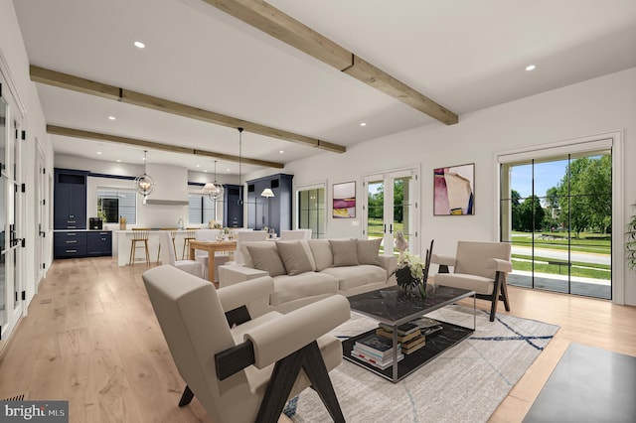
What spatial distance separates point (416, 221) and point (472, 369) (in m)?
3.97

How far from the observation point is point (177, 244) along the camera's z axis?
794cm

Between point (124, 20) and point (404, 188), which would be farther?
point (404, 188)

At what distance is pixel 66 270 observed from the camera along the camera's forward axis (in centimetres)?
646

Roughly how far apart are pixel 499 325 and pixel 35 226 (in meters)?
6.02

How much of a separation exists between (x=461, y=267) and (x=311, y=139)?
4.26m

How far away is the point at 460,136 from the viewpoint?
5.30 metres

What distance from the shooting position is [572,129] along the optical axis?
13.5 feet

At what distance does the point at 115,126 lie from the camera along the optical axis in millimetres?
5887

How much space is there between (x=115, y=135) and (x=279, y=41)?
17.0 feet

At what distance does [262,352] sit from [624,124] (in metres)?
5.01

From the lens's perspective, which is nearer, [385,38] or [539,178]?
[385,38]

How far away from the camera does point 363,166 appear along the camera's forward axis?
7.12m

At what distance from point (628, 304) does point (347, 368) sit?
3.91 m

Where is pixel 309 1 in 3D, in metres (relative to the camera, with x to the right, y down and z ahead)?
(-0.07, -1.74, 2.54)

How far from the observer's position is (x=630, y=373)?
201cm

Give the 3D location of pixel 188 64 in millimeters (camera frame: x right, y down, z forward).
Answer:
(-1510, -1718, 3572)

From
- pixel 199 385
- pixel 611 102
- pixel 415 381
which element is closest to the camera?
pixel 199 385

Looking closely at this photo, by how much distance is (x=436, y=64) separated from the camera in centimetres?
357

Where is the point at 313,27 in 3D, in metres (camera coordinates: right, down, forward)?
(-0.04, -1.72, 2.87)

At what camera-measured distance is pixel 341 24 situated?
2.84 metres

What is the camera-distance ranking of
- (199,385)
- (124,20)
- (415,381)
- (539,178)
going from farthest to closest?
1. (539,178)
2. (124,20)
3. (415,381)
4. (199,385)

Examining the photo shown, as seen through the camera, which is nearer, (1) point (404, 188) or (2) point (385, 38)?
(2) point (385, 38)
